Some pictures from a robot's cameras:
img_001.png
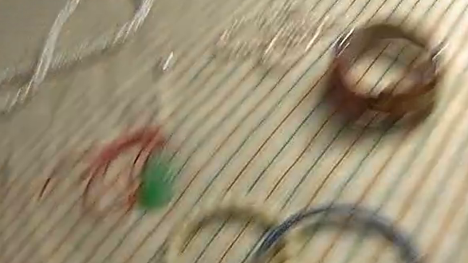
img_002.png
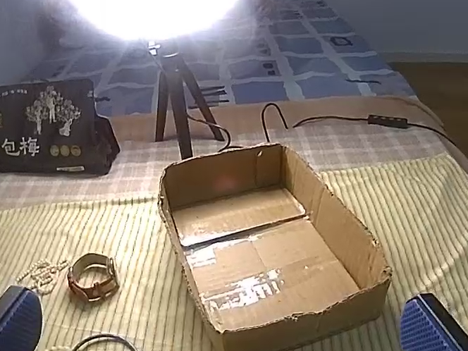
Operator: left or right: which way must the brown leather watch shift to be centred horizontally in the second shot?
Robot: right
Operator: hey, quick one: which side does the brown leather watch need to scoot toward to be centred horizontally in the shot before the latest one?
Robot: left
